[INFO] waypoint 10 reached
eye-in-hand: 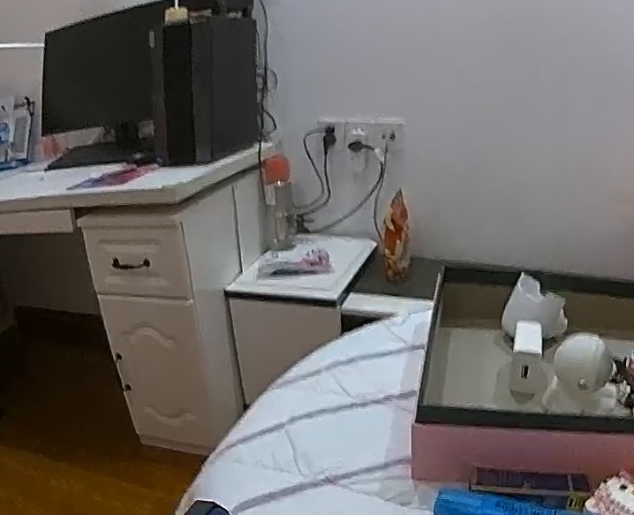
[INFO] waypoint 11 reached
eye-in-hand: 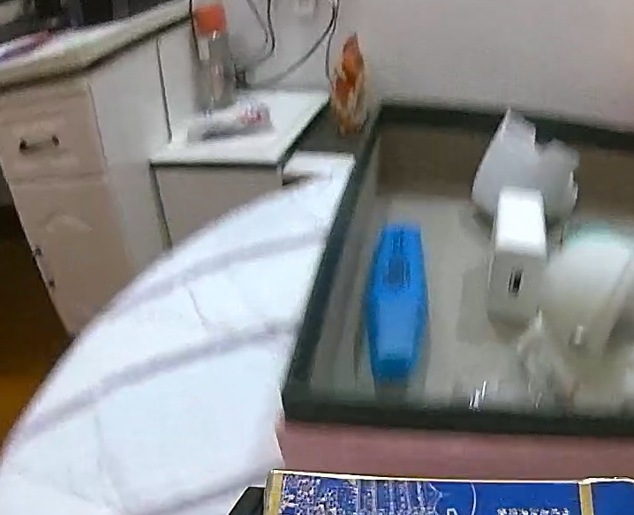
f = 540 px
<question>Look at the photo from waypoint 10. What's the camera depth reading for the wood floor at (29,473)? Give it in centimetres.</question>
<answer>137 centimeters</answer>
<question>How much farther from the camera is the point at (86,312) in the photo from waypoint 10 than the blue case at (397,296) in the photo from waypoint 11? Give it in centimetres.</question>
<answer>194 centimeters</answer>
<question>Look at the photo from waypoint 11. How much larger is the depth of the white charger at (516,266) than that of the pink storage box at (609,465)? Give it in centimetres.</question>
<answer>9 centimeters</answer>
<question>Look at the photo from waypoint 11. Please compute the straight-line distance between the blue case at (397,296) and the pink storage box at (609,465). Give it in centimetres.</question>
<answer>12 centimeters</answer>
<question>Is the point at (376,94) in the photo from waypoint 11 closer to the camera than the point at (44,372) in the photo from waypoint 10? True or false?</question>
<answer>true</answer>
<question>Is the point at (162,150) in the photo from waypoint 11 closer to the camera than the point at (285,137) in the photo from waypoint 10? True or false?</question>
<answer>true</answer>
